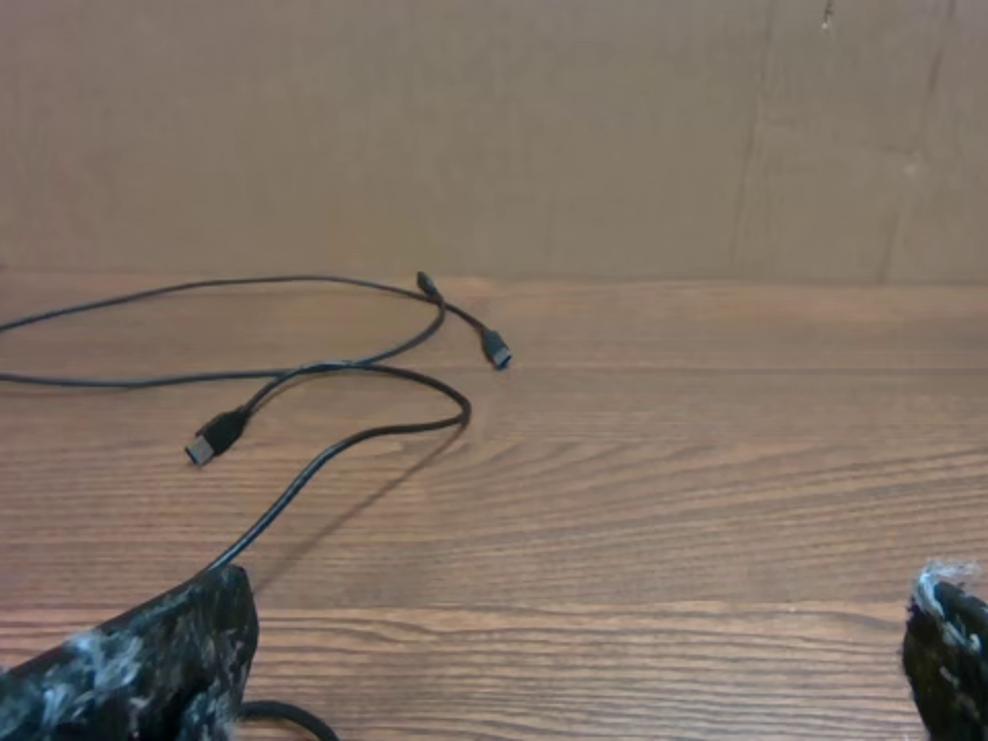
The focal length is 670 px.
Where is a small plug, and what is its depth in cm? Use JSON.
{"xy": [221, 433], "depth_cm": 38.7}
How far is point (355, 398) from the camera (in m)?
0.436
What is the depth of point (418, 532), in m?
0.334
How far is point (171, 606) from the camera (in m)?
0.077
